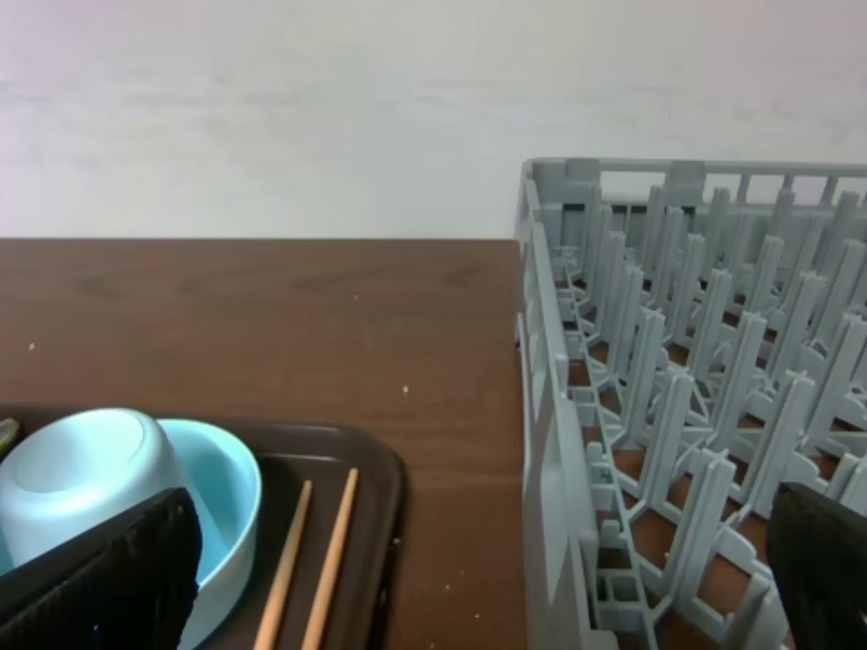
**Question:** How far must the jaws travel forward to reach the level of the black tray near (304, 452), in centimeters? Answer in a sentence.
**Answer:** Along where the gripper points, the separation between its tips and the black tray near (304, 452) is 20.5 centimeters.

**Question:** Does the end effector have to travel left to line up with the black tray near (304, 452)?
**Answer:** yes

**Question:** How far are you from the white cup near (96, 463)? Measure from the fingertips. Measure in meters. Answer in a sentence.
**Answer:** Measured from the fingertips, the white cup near (96, 463) is 0.182 meters away.

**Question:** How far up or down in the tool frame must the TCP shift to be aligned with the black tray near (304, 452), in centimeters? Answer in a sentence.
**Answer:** The up/down offset of the black tray near (304, 452) from the tool axis, in the end effector's frame, is 13.8 centimeters down.

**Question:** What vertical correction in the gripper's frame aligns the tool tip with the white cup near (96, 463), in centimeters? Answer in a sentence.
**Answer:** In the end effector's frame, the vertical correction needed to align with the white cup near (96, 463) is 6.4 centimeters down.

